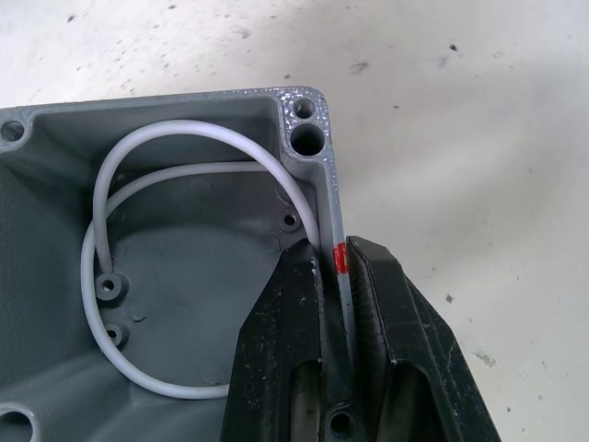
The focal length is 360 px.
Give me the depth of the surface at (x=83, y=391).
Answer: 88 millimetres.
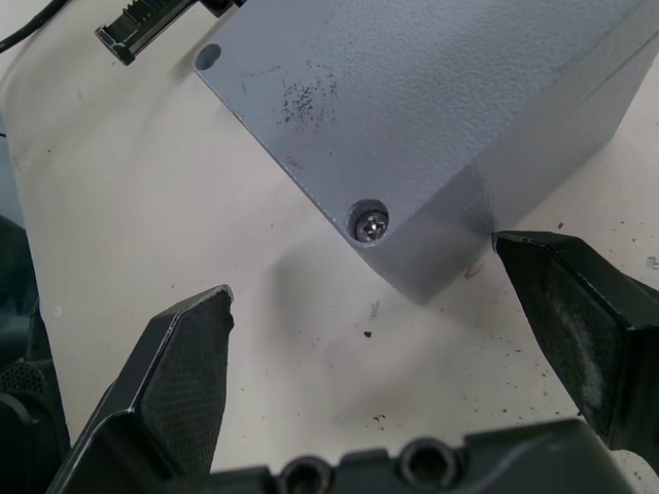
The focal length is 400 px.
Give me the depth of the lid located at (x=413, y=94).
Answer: 74 millimetres.
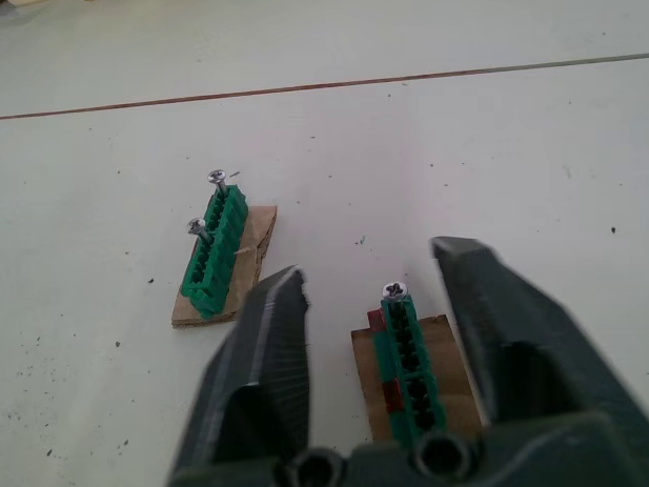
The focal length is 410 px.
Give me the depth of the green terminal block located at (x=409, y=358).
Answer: 100 millimetres.
